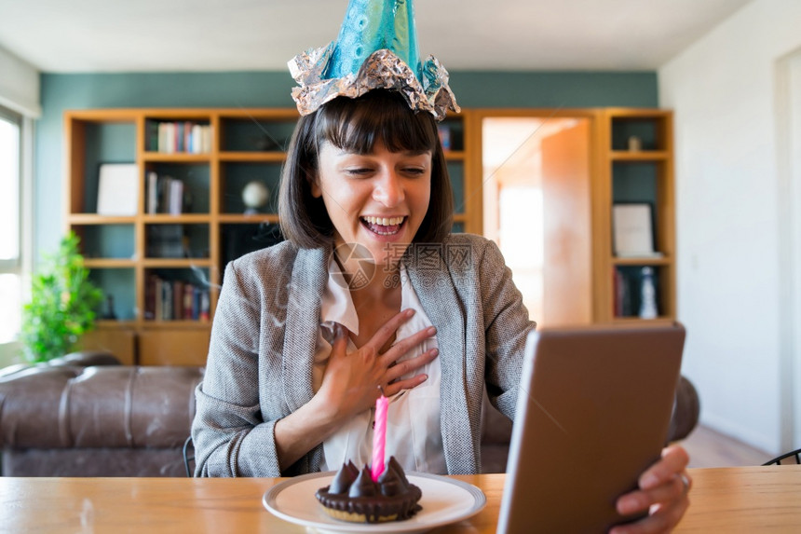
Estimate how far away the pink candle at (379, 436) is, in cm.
52.8
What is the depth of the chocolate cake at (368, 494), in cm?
52.5
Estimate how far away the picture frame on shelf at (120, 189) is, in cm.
463.7
